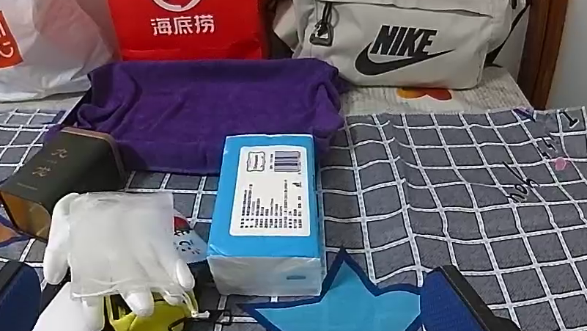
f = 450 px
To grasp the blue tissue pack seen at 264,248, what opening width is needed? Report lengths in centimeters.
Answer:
That'd be about 8.8 centimeters.
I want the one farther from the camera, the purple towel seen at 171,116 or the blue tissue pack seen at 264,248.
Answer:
The purple towel is further.
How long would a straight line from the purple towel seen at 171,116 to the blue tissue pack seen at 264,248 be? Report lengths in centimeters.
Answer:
It's about 30.5 centimeters.
